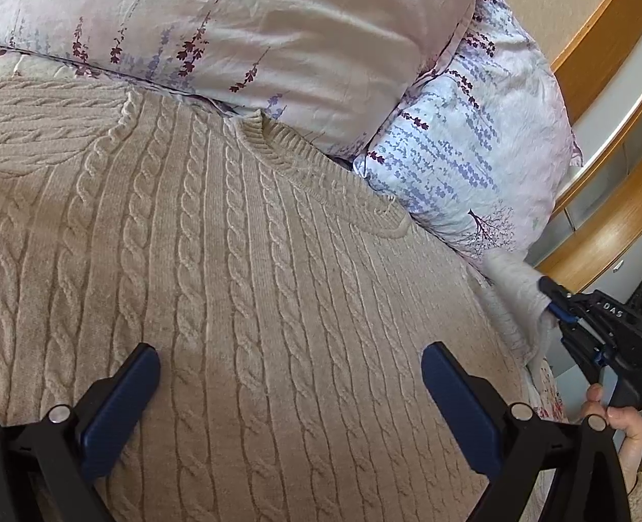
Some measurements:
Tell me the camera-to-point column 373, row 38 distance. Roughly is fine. 245 millimeters
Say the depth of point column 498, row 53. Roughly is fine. 314 millimeters
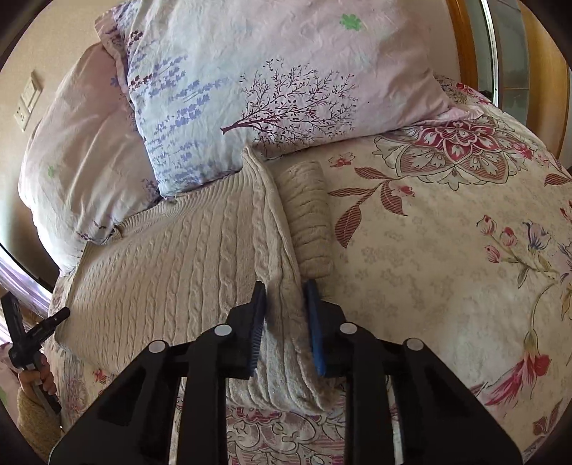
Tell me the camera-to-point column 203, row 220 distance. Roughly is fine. 193 millimeters
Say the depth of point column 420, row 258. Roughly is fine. 119 millimeters
